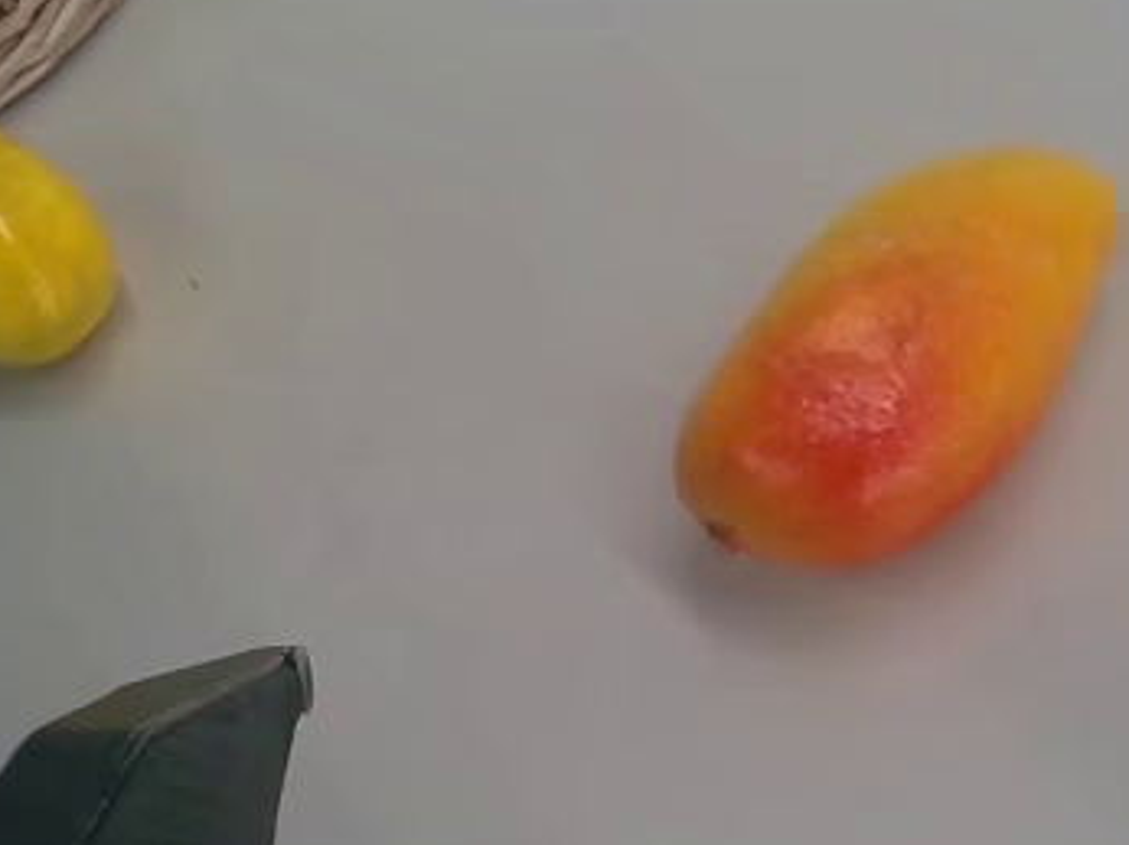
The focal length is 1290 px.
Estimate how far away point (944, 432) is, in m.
0.224
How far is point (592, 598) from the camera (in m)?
0.267
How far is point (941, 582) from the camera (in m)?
0.250
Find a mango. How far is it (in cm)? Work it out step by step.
Location: (898, 367)
Endpoints: (795, 267), (1021, 444)
Size in pixels = sqrt((1021 - 795)**2 + (444 - 267)**2) = 287 px
Actual size ~ 5.4 cm
Distance = focal length * actual size / size in pixels = 1290 * 5.4 / 287 = 24.3 cm
